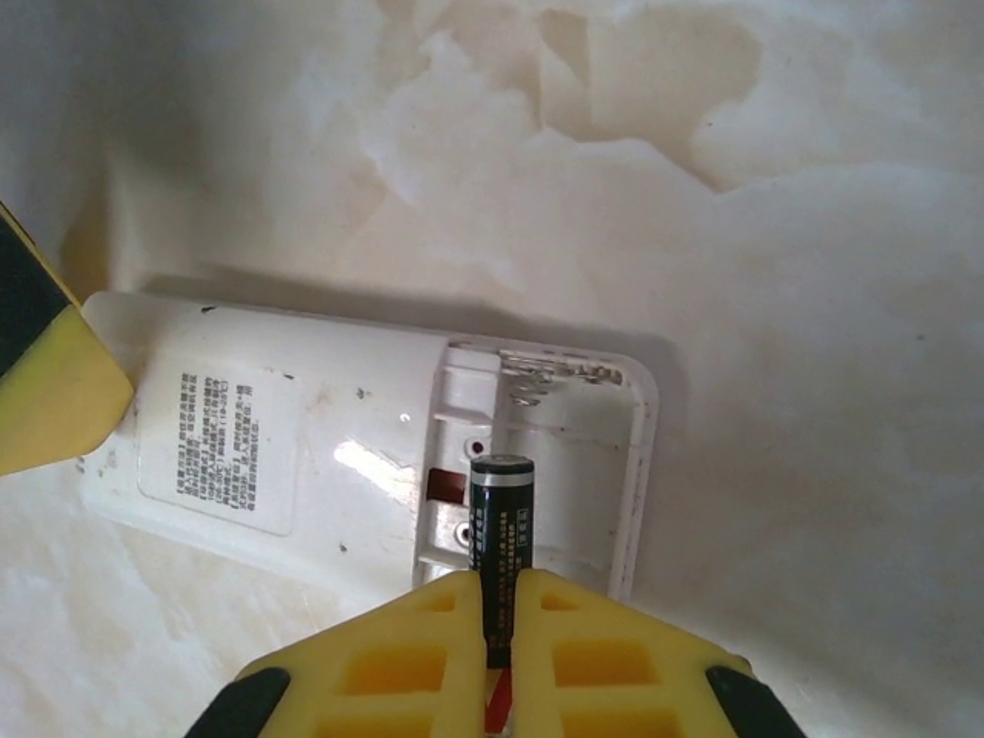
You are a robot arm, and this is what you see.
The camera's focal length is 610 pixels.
**Cropping in from just one edge, from which edge, top or bottom, would the spring contacts at [546, 369] survive longer than the dark battery at [501, 517]?**
bottom

**Suppose the image is rotated so its right edge becomes the top edge. Would the remote control at [291, 445] be above or below the spring contacts at [546, 369]?**
below

**If the camera were centred on the remote control at [291, 445] and should pan to centre the dark battery at [501, 517], which pan direction would be an error, right or left?**
left

